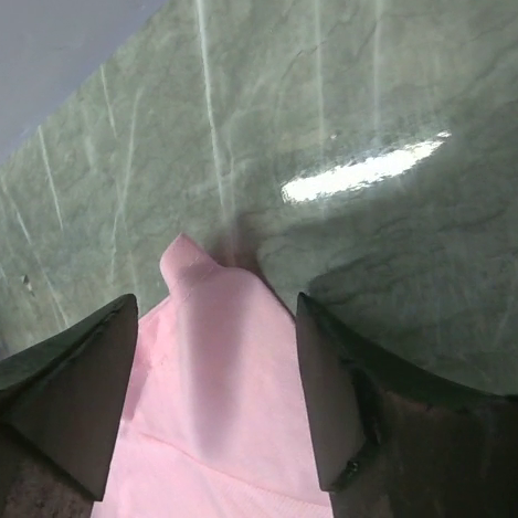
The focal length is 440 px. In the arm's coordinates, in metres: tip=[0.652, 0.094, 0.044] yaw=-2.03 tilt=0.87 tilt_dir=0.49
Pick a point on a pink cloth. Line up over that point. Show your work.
Pink cloth: at (213, 443)
Going straight down, the gripper lands at: (249, 287)
Error right in the picture ≈ -0.016 m
Error up in the picture ≈ -0.088 m
Picture right, in the arm's axes = (cos(yaw), sin(yaw)) = (cos(-2.03), sin(-2.03)) = (-0.443, -0.896)
Picture up, in the arm's axes = (-sin(yaw), cos(yaw)) = (0.896, -0.443)
Move = error right × picture right + error up × picture up = -0.016 × (-0.443, -0.896) + (-0.088) × (0.896, -0.443) = (-0.072, 0.053) m
Goal = tip + move = (0.652, 0.094) + (-0.072, 0.053) = (0.580, 0.147) m
Length of the move = √((-0.072)² + 0.053²) = 0.089 m
Lined up to begin with (within 0.02 m)? 0.089 ≥ 0.02, so no
